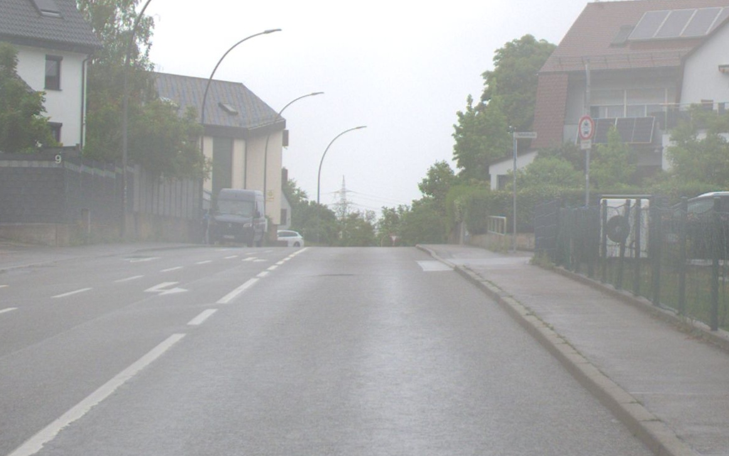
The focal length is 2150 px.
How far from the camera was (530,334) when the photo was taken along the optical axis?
2038 cm

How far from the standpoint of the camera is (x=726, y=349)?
17.2 metres

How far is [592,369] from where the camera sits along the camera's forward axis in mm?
15969

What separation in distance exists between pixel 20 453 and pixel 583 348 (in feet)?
23.0

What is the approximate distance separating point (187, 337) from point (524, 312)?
4.99m

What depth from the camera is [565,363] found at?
1715 cm

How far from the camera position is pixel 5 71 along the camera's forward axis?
217 feet

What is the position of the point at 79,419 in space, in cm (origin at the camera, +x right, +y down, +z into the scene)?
(-180, 120, 1362)

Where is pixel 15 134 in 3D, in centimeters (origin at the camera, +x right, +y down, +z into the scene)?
(-1061, -283, 6563)

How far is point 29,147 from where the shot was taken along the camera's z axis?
210 ft

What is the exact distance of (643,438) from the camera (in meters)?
12.1

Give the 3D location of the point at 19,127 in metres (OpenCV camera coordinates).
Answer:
(-10.54, -3.06, 65.77)

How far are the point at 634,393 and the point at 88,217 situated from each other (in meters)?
51.3

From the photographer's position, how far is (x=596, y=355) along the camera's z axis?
55.7ft

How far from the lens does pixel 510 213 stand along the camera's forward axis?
226 ft
